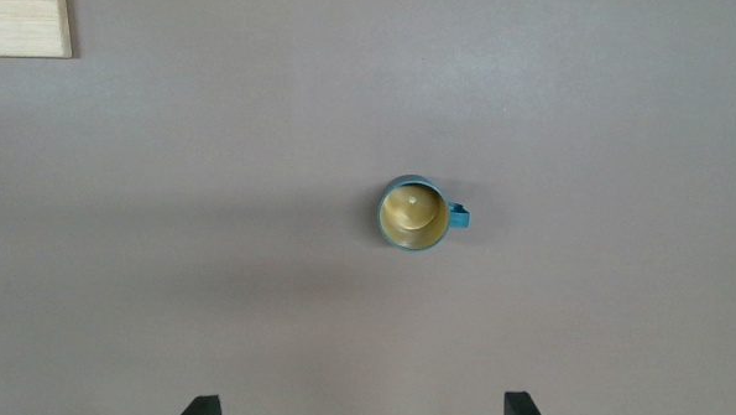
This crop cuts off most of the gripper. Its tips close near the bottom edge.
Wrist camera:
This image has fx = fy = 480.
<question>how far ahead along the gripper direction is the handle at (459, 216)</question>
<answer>Around 0.424 m</answer>
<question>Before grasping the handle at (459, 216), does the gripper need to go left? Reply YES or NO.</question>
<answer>NO</answer>
